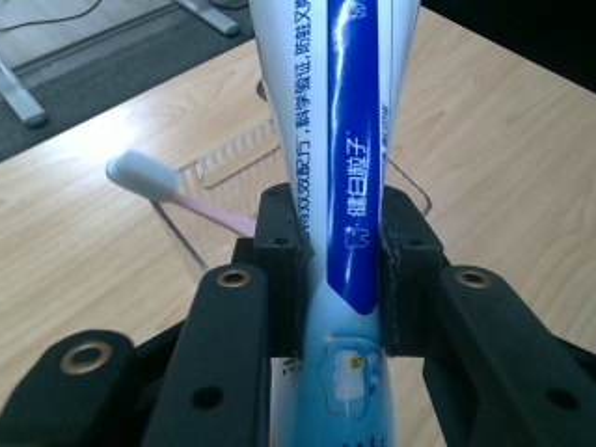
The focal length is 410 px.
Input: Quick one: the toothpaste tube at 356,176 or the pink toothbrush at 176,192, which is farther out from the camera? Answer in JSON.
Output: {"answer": "pink toothbrush"}
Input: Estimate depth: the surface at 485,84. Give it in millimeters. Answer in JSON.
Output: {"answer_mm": 425}
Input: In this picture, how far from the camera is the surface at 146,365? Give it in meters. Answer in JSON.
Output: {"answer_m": 0.068}
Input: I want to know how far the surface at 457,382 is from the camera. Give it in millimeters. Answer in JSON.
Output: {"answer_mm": 69}
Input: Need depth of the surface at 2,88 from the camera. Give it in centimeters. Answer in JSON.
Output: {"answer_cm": 123.6}
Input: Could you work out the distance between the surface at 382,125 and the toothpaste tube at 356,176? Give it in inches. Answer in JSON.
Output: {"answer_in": 0.5}
